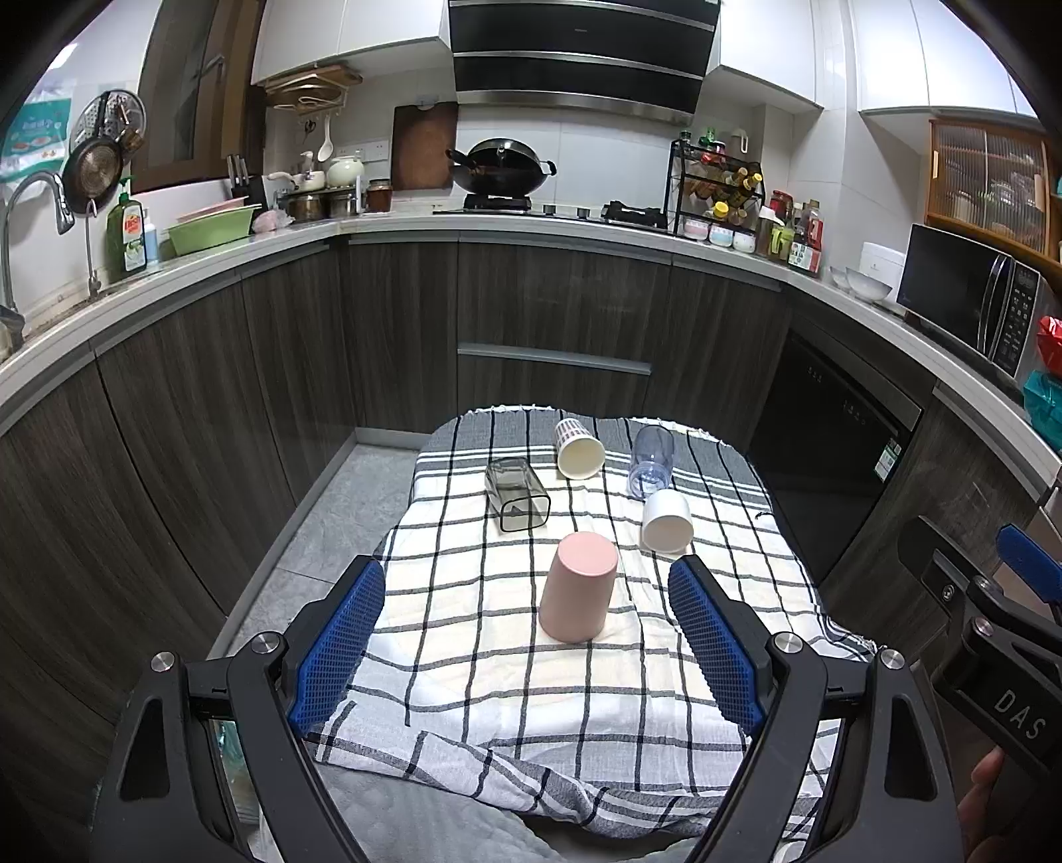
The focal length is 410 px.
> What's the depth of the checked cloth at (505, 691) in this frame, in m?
That's 0.343 m.
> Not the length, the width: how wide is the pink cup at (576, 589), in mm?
65 mm wide.
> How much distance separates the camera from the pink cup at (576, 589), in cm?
35.7 cm from the camera.
